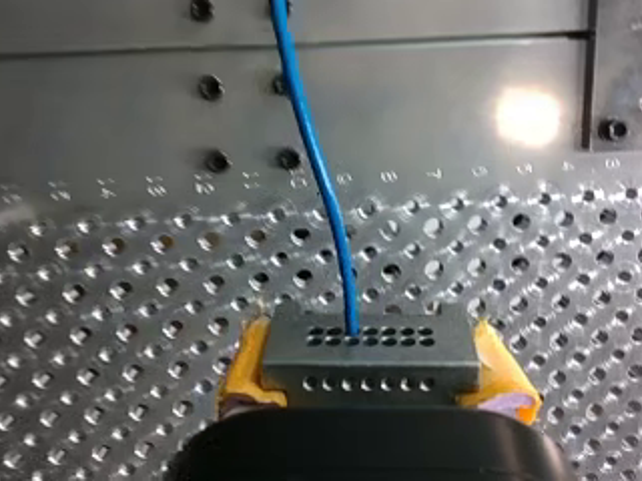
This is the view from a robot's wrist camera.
(1) From the camera, how far is the surface at (97,159)?
Options: 52.1 cm | 26.2 cm
Solution: 26.2 cm
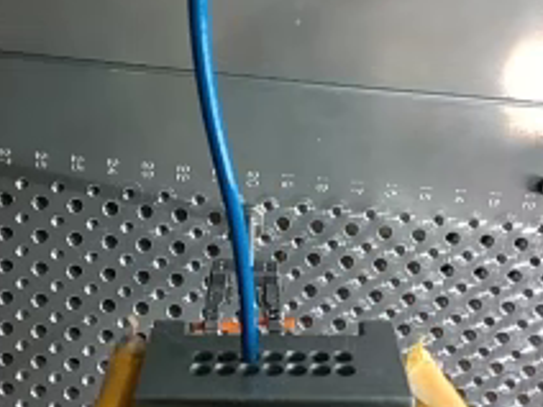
(2) From the camera, how far is the surface at (495,157)?
Options: 11.7 cm | 22.8 cm | 44.2 cm
Solution: 44.2 cm
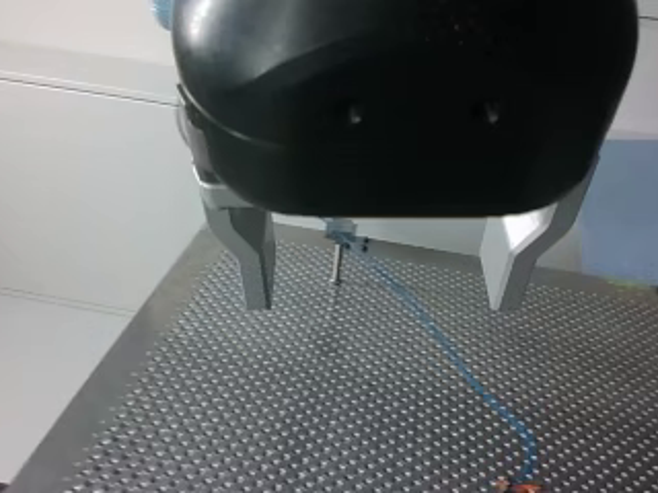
(3) From the camera, how far is the clip near (336,255)?
Options: 28.1 cm | 98.8 cm | 52.7 cm
Solution: 98.8 cm
